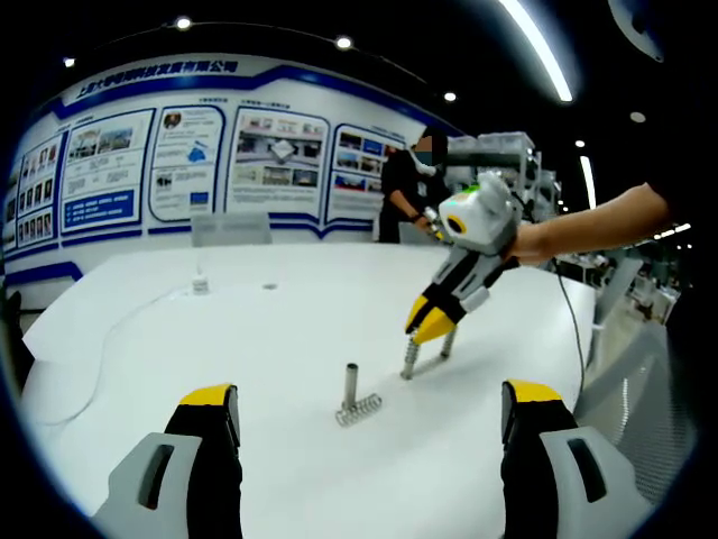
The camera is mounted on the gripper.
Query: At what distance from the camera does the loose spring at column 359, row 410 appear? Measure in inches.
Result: around 8.7 inches
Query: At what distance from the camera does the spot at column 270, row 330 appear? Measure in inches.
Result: around 13.9 inches
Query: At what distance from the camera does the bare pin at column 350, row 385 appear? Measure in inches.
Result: around 8.4 inches
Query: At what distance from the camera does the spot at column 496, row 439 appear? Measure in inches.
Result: around 7.0 inches
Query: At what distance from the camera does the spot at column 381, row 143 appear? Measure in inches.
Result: around 96.4 inches
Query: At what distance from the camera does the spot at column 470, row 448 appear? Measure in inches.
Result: around 6.8 inches
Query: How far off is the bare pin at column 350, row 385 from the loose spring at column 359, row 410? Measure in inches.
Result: around 1.5 inches
